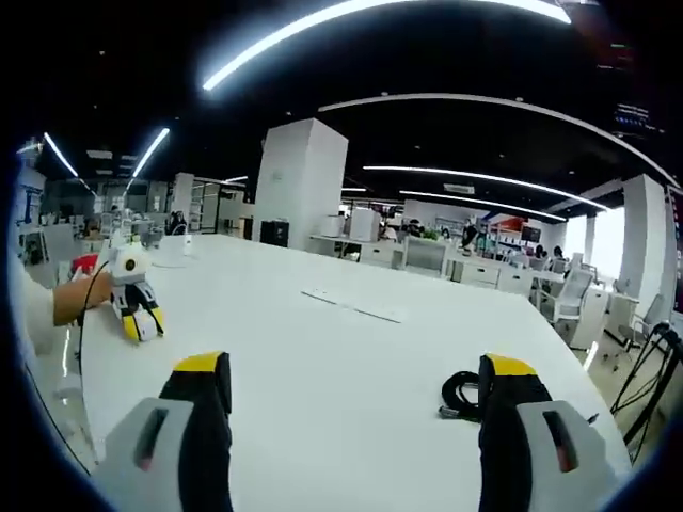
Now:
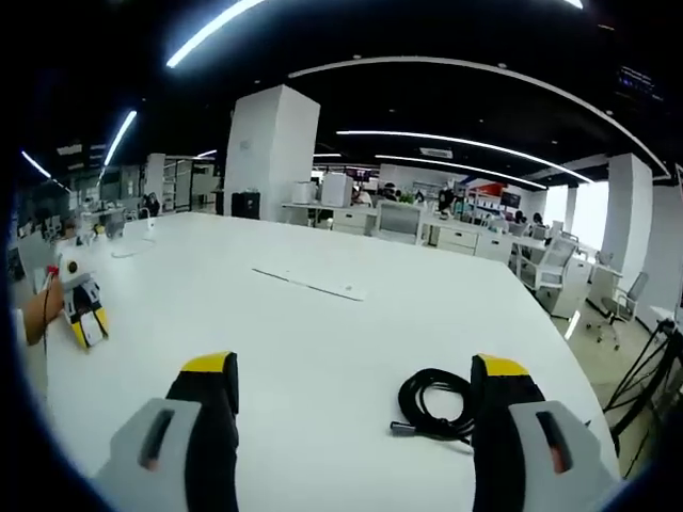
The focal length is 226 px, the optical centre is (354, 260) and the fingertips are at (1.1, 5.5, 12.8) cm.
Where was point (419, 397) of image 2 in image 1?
[459, 390]
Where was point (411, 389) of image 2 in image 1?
[452, 385]
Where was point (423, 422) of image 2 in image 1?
[463, 409]
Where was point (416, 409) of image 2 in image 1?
[457, 399]
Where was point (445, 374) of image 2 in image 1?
[475, 377]
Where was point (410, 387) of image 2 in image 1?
[451, 384]
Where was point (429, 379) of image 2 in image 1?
[464, 378]
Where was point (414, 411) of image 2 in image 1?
[456, 400]
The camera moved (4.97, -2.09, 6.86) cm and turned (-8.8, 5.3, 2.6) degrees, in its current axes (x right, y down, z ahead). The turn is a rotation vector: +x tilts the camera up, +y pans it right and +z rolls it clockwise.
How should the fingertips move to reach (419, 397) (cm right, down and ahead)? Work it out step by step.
Match in image 1: (459, 390)
Lens distortion: too large to triangulate
Estimated depth ≈ 20.2 cm
Right of the camera ≈ 7.0 cm
Down from the camera ≈ 14.6 cm
Offset = (right, down, depth) - fingertips = (7.0, 14.6, 20.2) - (1.1, 5.5, 12.8) = (5.9, 9.1, 7.4) cm
Would closing now pinch that exact spot? no
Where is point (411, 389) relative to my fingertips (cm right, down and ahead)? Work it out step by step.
Match in image 1: (452, 385)
Lens distortion: too large to triangulate
Estimated depth ≈ 21.4 cm
Right of the camera ≈ 6.3 cm
Down from the camera ≈ 14.2 cm
Offset = (right, down, depth) - fingertips = (6.3, 14.2, 21.4) - (1.1, 5.5, 12.8) = (5.2, 8.7, 8.6) cm
Would closing now pinch that exact spot? no
